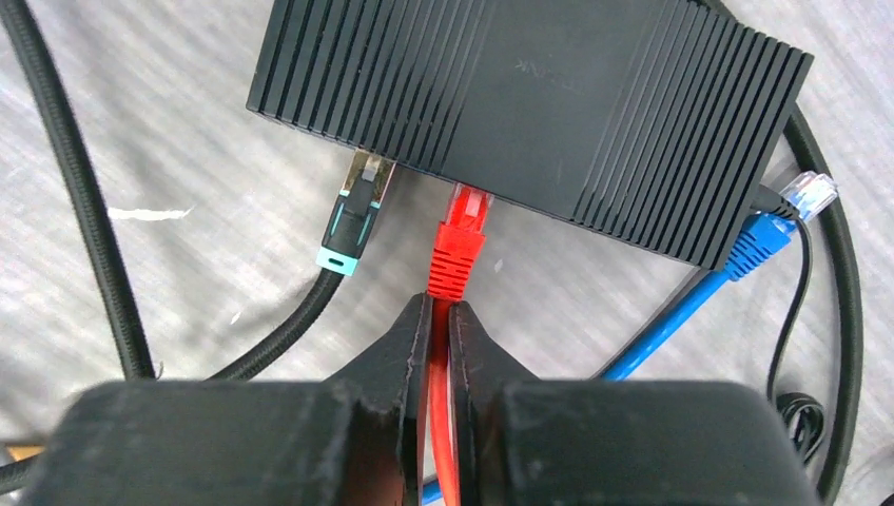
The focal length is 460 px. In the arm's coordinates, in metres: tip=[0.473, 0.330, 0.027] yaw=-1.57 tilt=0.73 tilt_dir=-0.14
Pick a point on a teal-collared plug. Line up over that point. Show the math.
Teal-collared plug: at (355, 211)
Spot straight below the gripper: (437, 299)
Error right in the image ≈ -0.025 m
Error up in the image ≈ 0.033 m
Image right, in the arm's axes = (cos(yaw), sin(yaw)) = (cos(-1.57), sin(-1.57)) = (0.001, -1.000)
Image up, in the arm's axes = (-sin(yaw), cos(yaw)) = (1.000, 0.001)
Move = error right * image right + error up * image up = -0.025 * (0.001, -1.000) + 0.033 * (1.000, 0.001) = (0.033, 0.025) m
Goal = tip + move = (0.473, 0.330) + (0.033, 0.025) = (0.506, 0.355) m
Distance to move = sqrt(0.033^2 + 0.025^2) = 0.041 m
Lined up to begin with (within 0.02 m)? 0.041 >= 0.02, so no
